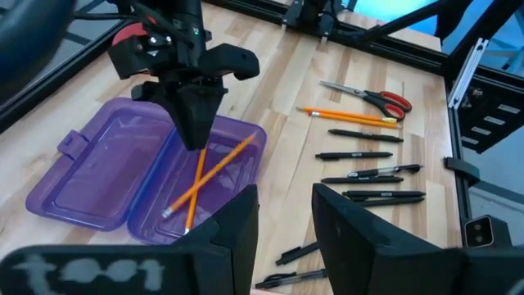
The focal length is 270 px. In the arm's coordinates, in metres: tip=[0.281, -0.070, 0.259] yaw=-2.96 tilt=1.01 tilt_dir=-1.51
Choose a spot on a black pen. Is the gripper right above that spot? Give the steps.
Black pen: at (359, 155)
Spot straight below the gripper: below the image
Gap right in the image ≈ 0.203 m
Gap up in the image ≈ 0.224 m
Image right, in the arm's axes = (cos(yaw), sin(yaw)) = (cos(-2.96), sin(-2.96)) = (-0.984, -0.181)
Image up, in the arm's axes = (-sin(yaw), cos(yaw)) = (0.181, -0.984)
Move = gap right × image right + gap up × image up = 0.203 × (-0.984, -0.181) + 0.224 × (0.181, -0.984) = (-0.159, -0.257) m
Goal = tip + move = (0.281, -0.070) + (-0.159, -0.257) = (0.122, -0.327) m
Length of the move = √((-0.159)² + (-0.257)²) = 0.302 m
Lined up (within 0.02 m)? 0.302 ≥ 0.02, so no
